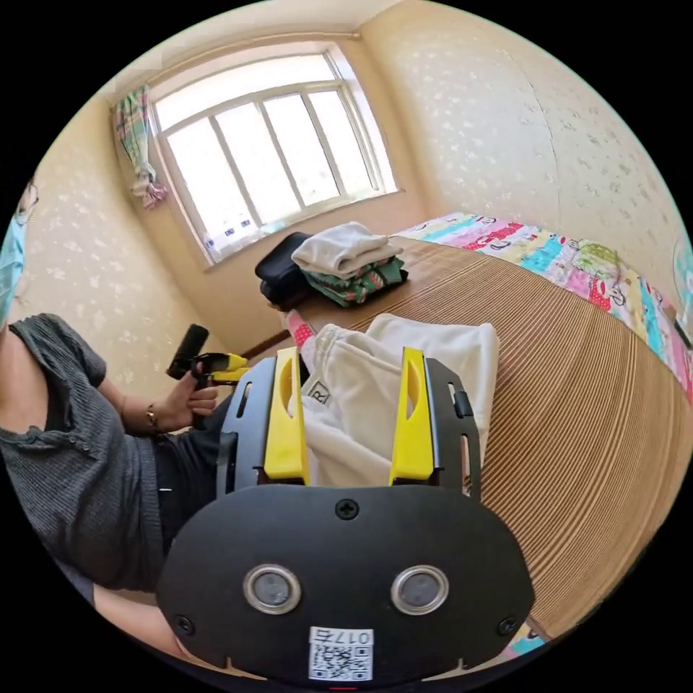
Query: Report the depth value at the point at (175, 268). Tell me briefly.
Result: I'd estimate 119.7 centimeters.
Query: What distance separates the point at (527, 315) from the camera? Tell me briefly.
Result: About 43.8 centimeters from the camera.
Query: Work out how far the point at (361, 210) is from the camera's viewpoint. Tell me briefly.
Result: 152.6 centimeters.
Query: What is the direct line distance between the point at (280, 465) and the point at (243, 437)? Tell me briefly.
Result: Around 2.0 centimeters.
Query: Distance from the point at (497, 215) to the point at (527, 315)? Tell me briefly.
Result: My estimate is 130.5 centimeters.
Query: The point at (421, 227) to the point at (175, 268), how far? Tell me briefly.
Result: That's roughly 195.7 centimeters.
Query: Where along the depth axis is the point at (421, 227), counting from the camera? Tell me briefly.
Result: 124.9 centimeters from the camera.
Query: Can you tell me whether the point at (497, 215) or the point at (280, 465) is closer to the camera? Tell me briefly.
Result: That's the point at (280, 465).
